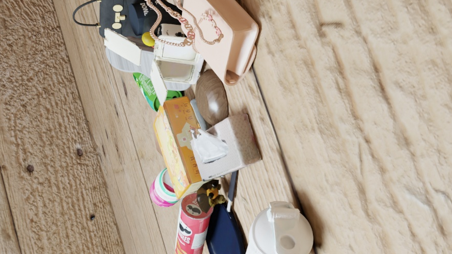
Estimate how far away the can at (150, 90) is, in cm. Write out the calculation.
Edges: (132, 74), (183, 95)
Real span ≈ 13.4 cm
Span in pixels = √((183 - 132)² + (95 - 74)²) = 55 px
Focal length ≈ 470 px
Depth = focal length × real span / span in pixels = 470 × 13.4 / 55 = 114.5 cm
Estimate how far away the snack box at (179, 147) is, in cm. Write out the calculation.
Edges: (166, 100), (188, 189)
Real span ≈ 20.7 cm
Span in pixels = √((188 - 166)² + (189 - 100)²) = 92 px
Depth = focal length × real span / span in pixels = 470 × 20.7 / 92 = 105.8 cm
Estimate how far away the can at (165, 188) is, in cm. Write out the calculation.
Edges: (159, 172), (172, 205)
Real span ≈ 9.6 cm
Span in pixels = √((172 - 159)² + (205 - 172)²) = 35 px
Depth = focal length × real span / span in pixels = 470 × 9.6 / 35 = 128.9 cm
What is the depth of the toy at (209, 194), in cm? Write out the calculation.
Edges: (196, 200), (220, 187)
Real span ≈ 5.6 cm
Span in pixels = √((220 - 196)² + (200 - 187)²) = 27 px
Depth = focal length × real span / span in pixels = 470 × 5.6 / 27 = 97.5 cm
